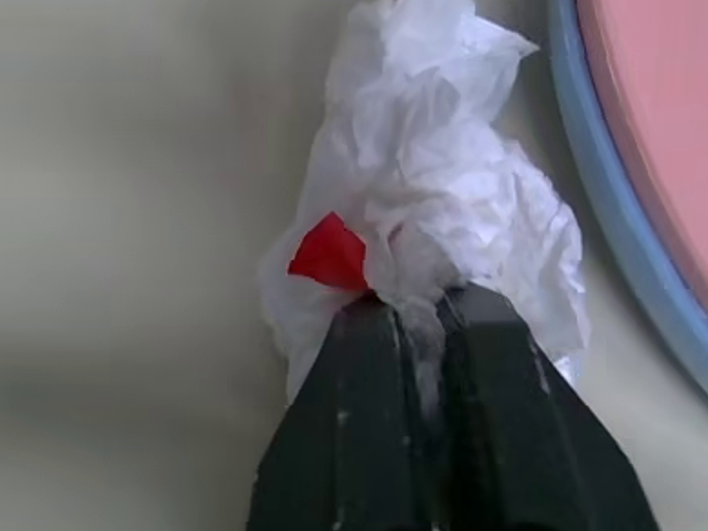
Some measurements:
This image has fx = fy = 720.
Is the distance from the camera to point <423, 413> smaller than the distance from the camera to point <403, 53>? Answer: yes
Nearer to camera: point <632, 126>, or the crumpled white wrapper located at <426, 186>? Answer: the crumpled white wrapper located at <426, 186>
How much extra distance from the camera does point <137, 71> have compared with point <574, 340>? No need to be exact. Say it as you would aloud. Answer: twenty-two millimetres
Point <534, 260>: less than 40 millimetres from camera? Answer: no
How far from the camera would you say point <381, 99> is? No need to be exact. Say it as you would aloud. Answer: ninety-nine millimetres
